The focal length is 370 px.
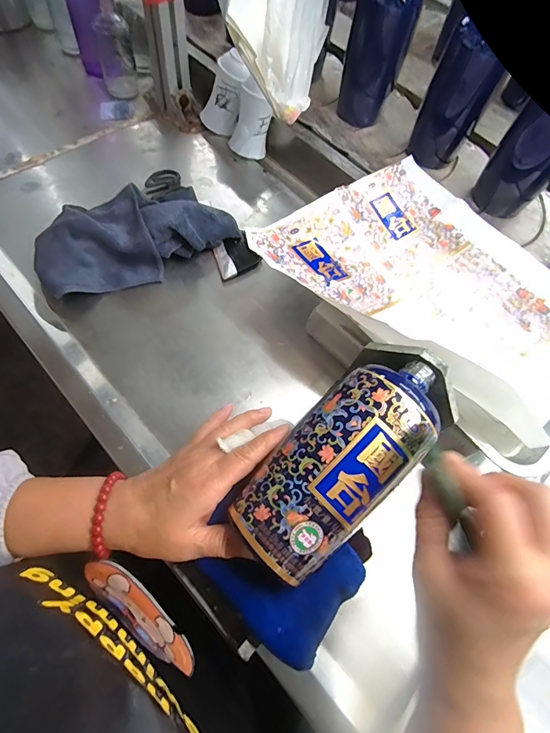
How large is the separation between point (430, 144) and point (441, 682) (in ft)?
2.067

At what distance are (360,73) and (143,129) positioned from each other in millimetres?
339

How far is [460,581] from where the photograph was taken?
0.648 feet

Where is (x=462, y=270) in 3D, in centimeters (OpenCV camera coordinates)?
(22.6, -11.7, 46.7)

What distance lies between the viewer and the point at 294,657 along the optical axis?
26.7 centimetres

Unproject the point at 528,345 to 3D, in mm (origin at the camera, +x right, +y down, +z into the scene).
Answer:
(279, -24, 431)

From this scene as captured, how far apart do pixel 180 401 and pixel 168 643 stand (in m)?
0.212

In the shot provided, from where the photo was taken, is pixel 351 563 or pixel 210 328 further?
pixel 210 328

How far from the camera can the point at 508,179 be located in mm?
517

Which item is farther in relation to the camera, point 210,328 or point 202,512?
point 210,328

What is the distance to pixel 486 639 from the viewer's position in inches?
7.30

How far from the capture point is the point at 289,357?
437 mm

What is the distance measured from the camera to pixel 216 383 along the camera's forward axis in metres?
0.402

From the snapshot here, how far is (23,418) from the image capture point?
0.955 m

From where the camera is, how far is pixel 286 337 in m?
0.449

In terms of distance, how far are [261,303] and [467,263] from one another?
0.849ft

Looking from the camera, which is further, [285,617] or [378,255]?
[378,255]

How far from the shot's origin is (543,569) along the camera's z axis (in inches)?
7.35

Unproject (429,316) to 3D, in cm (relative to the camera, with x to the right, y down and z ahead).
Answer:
(17.1, -5.7, 42.7)

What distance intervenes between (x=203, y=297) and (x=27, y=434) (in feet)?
2.656

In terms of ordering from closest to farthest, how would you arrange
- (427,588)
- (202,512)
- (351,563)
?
(427,588), (202,512), (351,563)

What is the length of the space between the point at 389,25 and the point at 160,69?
12.55 inches

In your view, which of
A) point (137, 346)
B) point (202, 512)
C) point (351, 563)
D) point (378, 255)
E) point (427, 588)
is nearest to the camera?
point (427, 588)
